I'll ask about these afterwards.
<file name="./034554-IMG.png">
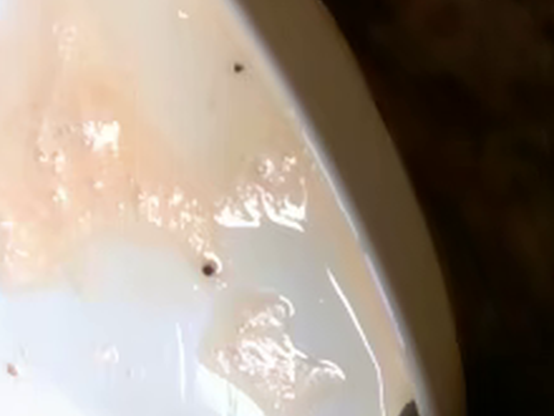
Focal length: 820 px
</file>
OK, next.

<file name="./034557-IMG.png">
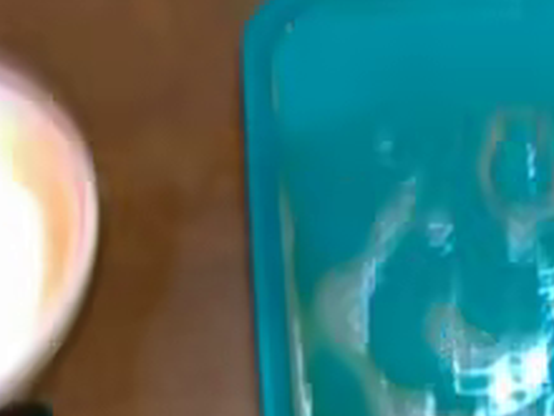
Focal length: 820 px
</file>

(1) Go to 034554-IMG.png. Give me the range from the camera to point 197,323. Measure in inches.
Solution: 4.4 inches.
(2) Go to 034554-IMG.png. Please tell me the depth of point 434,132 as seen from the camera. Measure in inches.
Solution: 3.2 inches.
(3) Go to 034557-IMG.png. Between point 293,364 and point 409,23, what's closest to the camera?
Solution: Point 293,364.
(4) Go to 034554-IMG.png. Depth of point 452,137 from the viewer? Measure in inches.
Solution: 3.1 inches.
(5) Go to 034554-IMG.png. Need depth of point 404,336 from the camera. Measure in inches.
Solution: 3.5 inches.
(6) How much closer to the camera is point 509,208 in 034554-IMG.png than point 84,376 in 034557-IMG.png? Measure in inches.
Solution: 11.6 inches.
